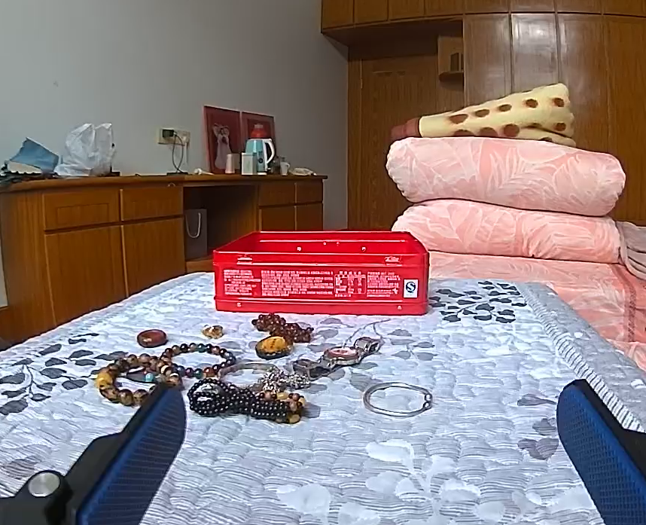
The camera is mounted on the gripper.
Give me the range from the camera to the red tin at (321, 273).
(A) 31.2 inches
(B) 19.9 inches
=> (B)
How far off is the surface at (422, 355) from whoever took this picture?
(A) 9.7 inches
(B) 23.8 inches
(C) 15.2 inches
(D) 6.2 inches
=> (C)
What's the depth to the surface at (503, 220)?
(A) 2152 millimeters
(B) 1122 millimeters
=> (B)
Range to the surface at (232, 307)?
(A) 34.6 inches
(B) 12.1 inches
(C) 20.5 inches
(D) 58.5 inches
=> (C)
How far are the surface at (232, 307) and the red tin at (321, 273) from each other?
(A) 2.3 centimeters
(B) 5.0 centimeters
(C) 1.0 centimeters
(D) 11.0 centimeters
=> (D)
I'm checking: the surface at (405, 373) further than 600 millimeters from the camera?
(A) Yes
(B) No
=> (B)
